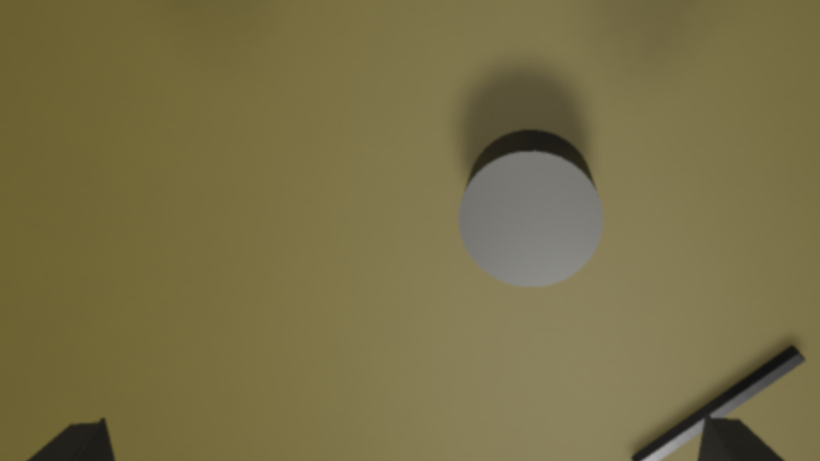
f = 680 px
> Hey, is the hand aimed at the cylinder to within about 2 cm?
No
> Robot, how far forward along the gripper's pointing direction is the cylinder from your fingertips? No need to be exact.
~7 cm
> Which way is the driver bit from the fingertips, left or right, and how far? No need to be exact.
Right 9 cm
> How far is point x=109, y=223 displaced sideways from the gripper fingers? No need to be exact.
Left 10 cm
